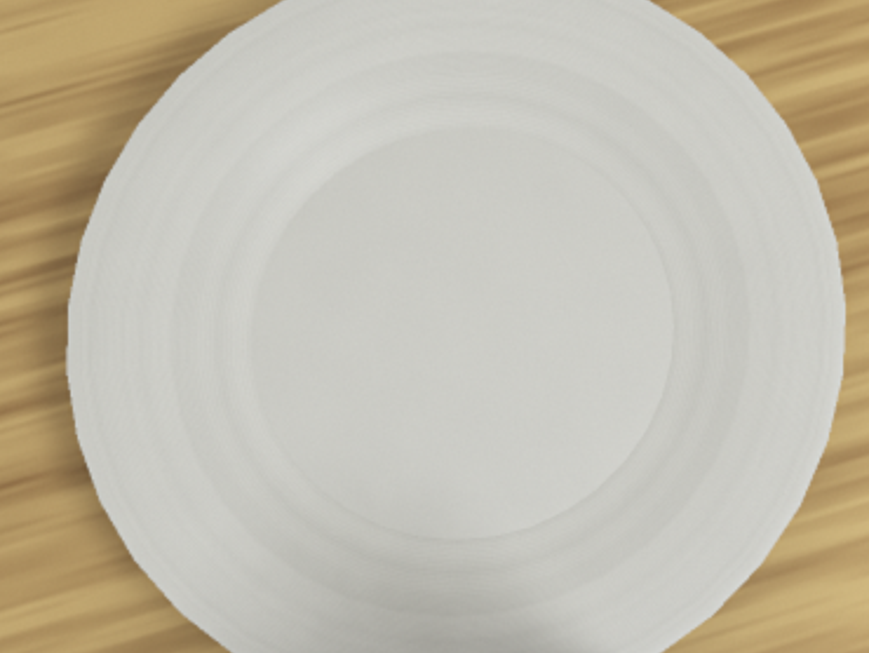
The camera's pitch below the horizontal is 75°.
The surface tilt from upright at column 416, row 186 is 90°.
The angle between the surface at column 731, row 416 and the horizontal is 30°.
